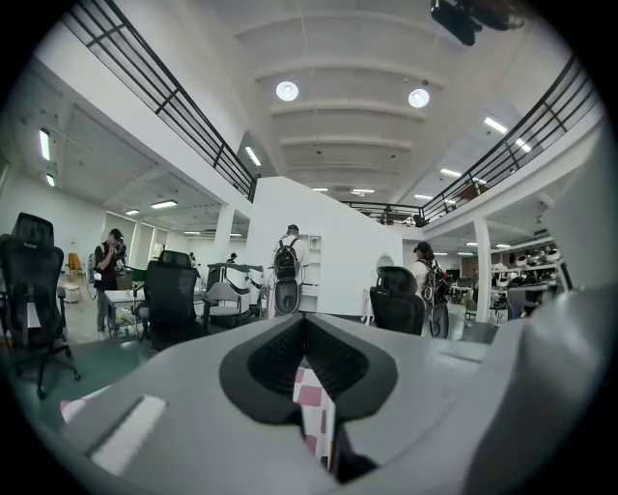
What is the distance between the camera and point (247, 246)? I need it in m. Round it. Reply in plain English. It's about 3.7 meters away.
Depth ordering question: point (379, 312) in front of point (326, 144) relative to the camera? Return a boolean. true
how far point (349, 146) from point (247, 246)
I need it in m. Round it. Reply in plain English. 5.4 meters or so.
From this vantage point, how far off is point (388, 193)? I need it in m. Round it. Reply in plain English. The camera is 7.1 meters from point (388, 193).
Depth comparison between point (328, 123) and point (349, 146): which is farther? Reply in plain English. Point (349, 146) is farther.
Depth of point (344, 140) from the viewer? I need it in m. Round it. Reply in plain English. Close to 4.8 meters.
